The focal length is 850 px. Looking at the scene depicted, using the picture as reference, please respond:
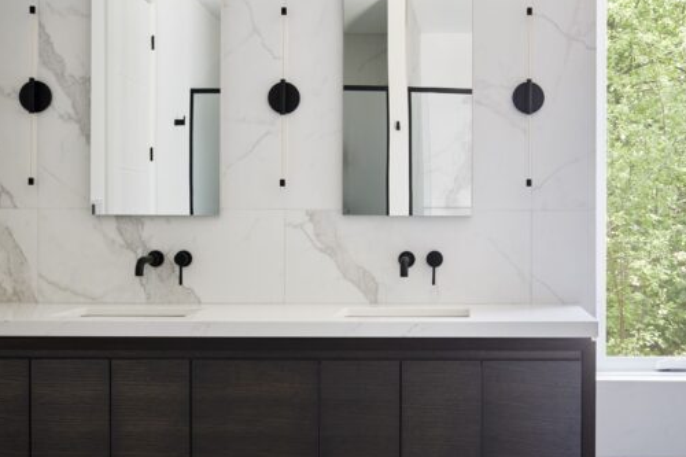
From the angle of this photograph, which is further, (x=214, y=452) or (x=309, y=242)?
(x=309, y=242)

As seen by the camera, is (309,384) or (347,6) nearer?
(309,384)

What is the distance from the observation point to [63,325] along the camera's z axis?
275 centimetres

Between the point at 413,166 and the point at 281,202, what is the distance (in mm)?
504

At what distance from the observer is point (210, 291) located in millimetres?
3241

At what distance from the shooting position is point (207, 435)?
8.84 feet

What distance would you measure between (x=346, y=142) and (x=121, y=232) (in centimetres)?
89

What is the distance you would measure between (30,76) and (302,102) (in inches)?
39.0

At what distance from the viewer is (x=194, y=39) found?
322 cm

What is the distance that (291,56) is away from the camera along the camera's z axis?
10.5 ft

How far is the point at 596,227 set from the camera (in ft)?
10.1

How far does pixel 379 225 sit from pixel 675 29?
137 cm

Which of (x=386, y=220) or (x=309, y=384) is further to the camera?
(x=386, y=220)

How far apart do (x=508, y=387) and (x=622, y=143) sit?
3.77ft

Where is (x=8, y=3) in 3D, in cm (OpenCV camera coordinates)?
(-119, -82, 332)

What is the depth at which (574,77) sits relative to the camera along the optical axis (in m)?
3.04

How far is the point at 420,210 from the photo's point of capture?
3.10 m

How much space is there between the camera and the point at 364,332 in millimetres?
2599

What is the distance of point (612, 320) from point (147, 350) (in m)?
1.69

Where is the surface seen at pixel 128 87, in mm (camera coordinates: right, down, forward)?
(-766, -514, 3248)

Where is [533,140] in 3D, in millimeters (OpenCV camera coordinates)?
(702, -325, 3063)
